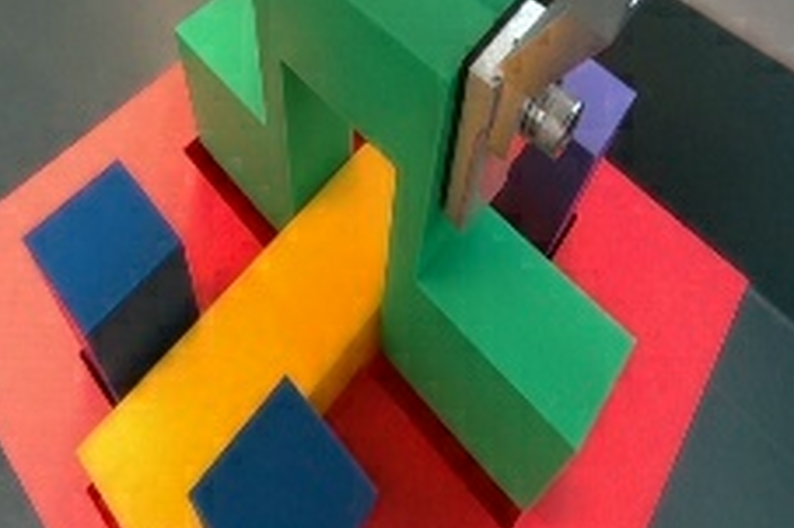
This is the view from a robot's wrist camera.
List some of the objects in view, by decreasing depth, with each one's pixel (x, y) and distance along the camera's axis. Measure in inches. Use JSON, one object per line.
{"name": "purple block", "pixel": [540, 197], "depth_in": 7.6}
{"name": "blue block", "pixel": [117, 267], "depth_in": 5.5}

